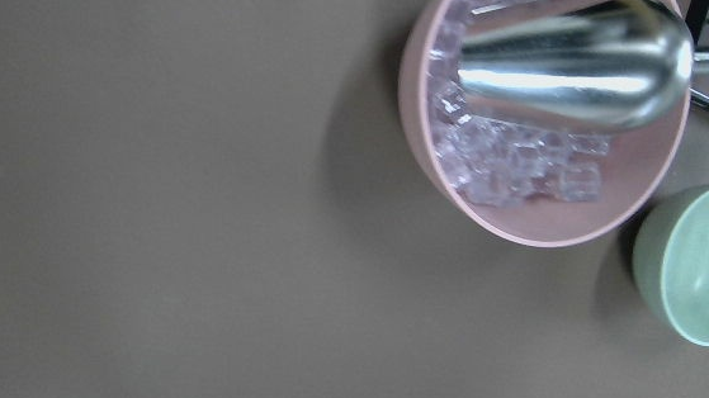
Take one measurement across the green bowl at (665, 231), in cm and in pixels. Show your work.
Real span ≈ 11.0 cm
Edges: (670, 197), (670, 326)
Span in the image = 326 - 197 = 129 px
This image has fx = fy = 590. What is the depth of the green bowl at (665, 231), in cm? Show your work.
Depth = focal length · real span / span in the image = 590 · 11.0 / 129 = 50.3 cm
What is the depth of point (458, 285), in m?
0.466
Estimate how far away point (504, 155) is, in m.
0.400
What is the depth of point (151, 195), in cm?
39.1
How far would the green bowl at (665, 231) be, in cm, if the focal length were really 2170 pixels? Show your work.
Depth = focal length · real span / span in the image = 2170 · 11.0 / 129 = 185.0 cm
